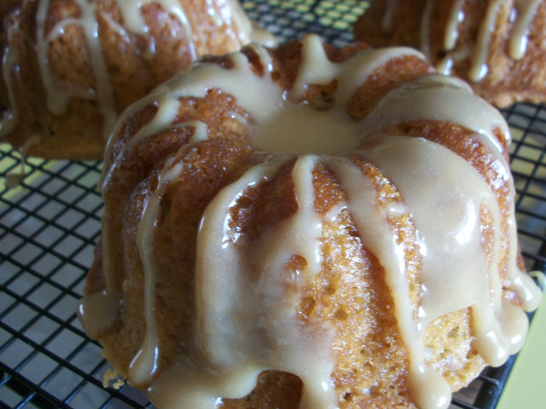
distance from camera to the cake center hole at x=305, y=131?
~9.8 inches.
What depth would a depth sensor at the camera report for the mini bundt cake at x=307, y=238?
~8.1 inches.
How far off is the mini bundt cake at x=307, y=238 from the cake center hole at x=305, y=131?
~2.0 inches.
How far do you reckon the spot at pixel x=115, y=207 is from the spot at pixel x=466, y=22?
~5.4 inches.
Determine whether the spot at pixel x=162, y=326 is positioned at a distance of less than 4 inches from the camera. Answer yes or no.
No.
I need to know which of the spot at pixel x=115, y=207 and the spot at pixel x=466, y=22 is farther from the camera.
The spot at pixel x=466, y=22.
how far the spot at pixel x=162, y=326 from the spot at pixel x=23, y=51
~4.7 inches.
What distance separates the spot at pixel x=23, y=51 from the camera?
~11.7 inches.
